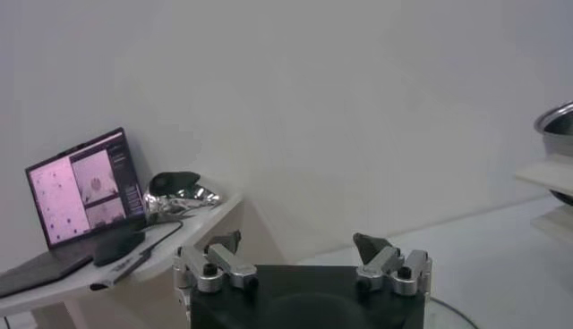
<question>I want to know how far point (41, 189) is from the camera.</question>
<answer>Approximately 844 mm.</answer>
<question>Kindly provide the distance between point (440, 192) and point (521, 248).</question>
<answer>Estimated: 184 mm.</answer>
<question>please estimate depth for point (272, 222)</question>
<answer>Roughly 736 mm from the viewpoint.</answer>
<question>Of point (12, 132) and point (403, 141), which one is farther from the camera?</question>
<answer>Point (12, 132) sits farther back.</answer>
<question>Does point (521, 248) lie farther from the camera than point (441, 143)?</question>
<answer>nope</answer>
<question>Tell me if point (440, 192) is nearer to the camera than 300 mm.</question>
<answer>nope</answer>
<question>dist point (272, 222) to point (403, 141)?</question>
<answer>Best guess: 361 mm.</answer>
